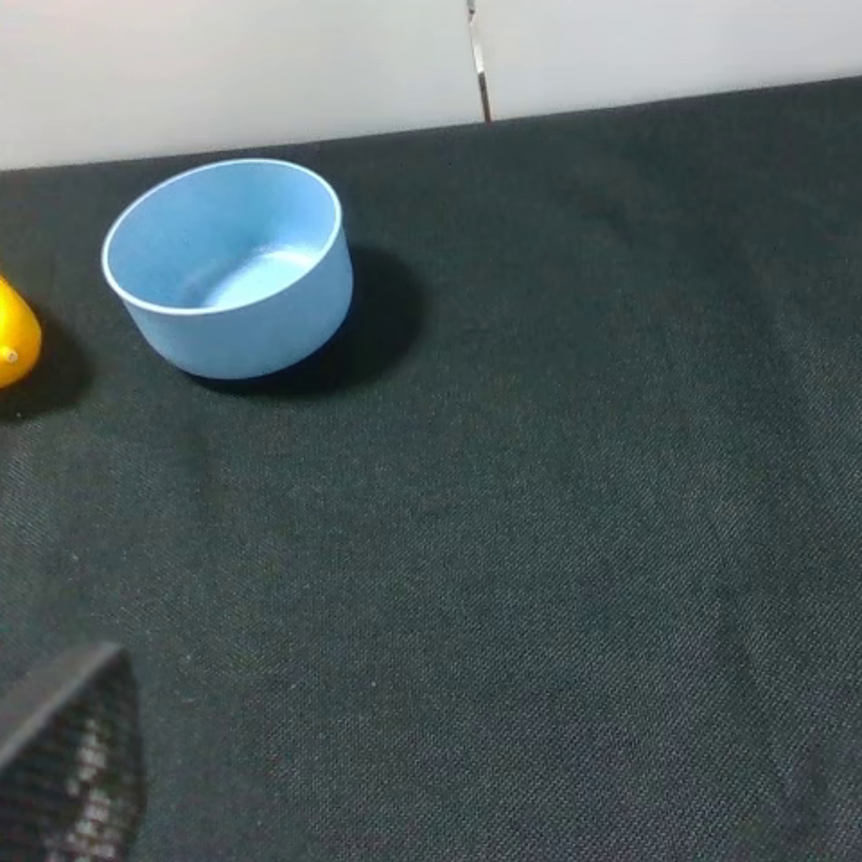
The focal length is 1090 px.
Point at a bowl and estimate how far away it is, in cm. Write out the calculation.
Position in the image: (243, 331)
Edge pixels: (126, 309), (343, 231)
Span in pixels = sqrt((343 - 126)^2 + (309 - 231)^2) = 231 px
Physical span ≈ 9.9 cm
Distance = focal length * physical span / span in pixels = 1090 * 9.9 / 231 = 46.7 cm
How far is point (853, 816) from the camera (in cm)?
37.0
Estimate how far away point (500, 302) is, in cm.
54.6
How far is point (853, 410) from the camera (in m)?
0.482
